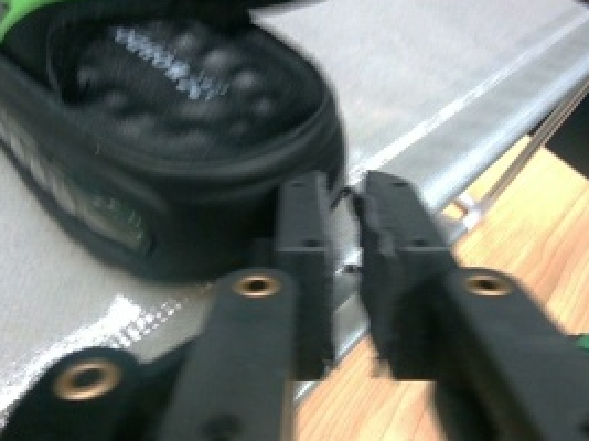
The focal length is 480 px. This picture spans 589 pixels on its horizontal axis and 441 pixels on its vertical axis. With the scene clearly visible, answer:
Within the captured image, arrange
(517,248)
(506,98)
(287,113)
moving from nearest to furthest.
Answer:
1. (287,113)
2. (506,98)
3. (517,248)

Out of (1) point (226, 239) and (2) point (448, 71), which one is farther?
(2) point (448, 71)

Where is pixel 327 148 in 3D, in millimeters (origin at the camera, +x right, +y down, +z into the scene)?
(7, -16, 104)

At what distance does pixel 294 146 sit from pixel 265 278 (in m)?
0.04

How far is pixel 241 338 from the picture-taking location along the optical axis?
6.2cm

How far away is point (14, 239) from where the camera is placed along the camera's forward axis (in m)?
0.11

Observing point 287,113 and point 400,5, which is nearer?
point 287,113

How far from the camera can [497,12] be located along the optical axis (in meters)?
0.23

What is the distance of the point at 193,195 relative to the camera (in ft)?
0.31

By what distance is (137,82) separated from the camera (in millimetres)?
104

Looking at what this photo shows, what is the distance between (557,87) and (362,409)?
206mm

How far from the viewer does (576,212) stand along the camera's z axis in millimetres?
442

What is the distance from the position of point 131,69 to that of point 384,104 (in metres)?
0.09

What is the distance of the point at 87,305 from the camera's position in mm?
101

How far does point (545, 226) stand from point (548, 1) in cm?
23.4

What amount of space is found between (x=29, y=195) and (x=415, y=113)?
11.9 cm

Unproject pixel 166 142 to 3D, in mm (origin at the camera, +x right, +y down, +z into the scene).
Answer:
(-26, -16, 97)

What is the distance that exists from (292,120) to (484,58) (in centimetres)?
12.7

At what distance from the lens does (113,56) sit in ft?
0.34

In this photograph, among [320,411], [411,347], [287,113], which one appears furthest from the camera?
[320,411]

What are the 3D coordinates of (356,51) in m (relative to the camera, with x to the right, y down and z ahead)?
(0.024, -0.064, 0.182)

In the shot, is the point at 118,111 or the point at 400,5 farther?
the point at 400,5

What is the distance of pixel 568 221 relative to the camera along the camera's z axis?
43.2 centimetres
